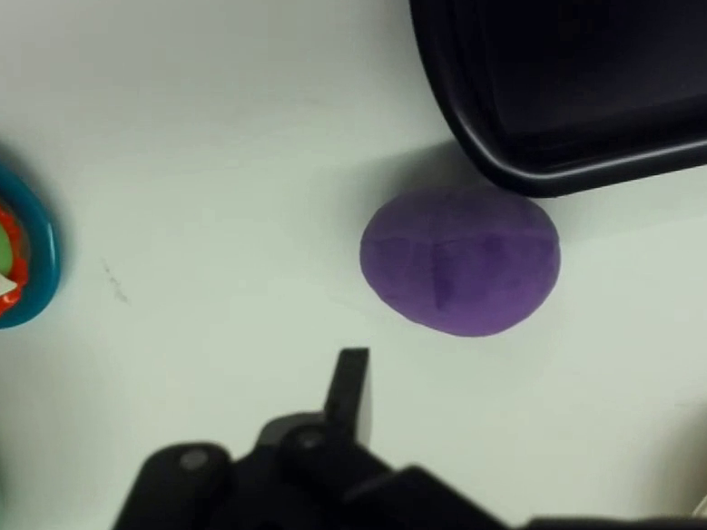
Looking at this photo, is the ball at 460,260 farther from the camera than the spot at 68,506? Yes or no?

no

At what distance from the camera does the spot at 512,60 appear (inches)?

11.4 in or so.

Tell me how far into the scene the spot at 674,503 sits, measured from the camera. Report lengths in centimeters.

That's 35.1 cm.

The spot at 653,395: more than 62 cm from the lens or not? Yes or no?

no

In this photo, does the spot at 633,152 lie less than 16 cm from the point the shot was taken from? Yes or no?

no

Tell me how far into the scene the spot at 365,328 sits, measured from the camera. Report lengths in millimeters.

Somewhere near 349 mm.

